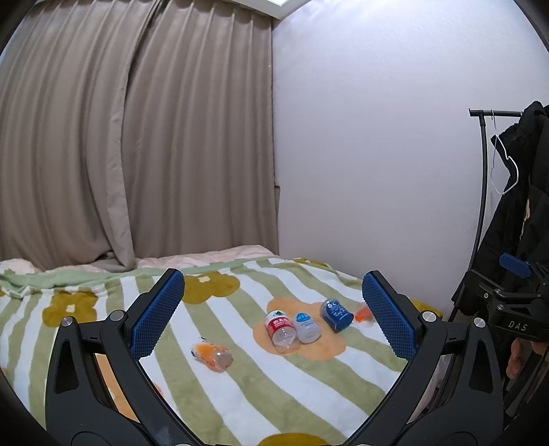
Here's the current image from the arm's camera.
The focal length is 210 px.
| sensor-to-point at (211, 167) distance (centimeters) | 110.5 |
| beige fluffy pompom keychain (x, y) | Not visible. |
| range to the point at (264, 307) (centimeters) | 63.3 |
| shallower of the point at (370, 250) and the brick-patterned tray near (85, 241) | Brick-patterned tray not found. |
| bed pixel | (240, 387) |
